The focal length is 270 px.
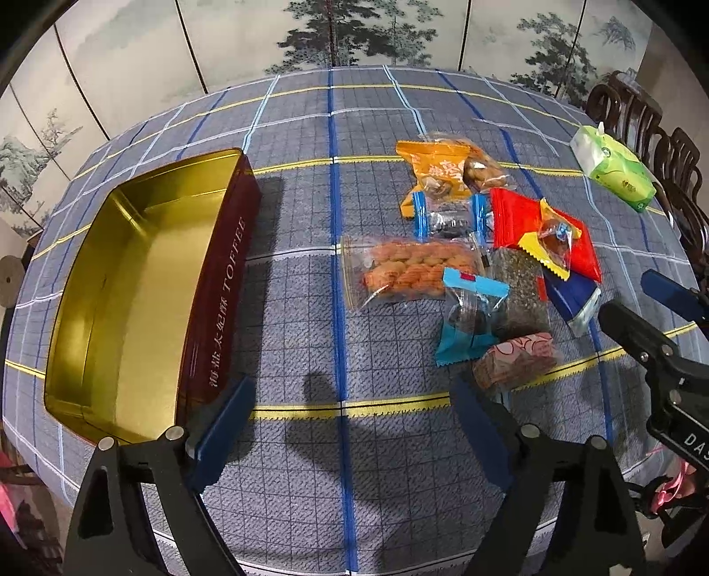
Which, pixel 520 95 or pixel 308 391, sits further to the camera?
pixel 520 95

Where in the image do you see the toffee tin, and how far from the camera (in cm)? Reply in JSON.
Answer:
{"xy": [132, 288], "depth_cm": 19.1}

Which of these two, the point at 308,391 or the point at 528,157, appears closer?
the point at 308,391

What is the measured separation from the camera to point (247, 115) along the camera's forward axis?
30.4 centimetres

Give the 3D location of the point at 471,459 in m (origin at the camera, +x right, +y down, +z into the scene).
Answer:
(0.070, 0.094, 0.131)

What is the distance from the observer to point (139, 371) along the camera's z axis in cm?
16.0

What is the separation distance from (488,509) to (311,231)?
0.23 metres

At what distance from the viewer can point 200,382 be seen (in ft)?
0.41

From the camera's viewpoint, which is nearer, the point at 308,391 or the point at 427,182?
the point at 308,391

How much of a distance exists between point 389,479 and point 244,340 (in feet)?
0.41

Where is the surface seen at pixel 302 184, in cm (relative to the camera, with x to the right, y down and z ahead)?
(-4.6, -10.4, 22.7)

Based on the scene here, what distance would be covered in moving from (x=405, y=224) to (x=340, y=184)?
0.229ft

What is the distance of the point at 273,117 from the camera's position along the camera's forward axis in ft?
0.96

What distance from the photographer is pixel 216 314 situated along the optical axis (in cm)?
14.7

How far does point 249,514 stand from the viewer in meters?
0.12

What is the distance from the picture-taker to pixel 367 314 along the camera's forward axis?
17.2cm

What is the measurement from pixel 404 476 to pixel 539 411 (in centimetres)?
10.0

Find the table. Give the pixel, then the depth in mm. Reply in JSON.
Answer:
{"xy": [309, 132], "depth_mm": 267}

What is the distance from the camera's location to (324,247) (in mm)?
196
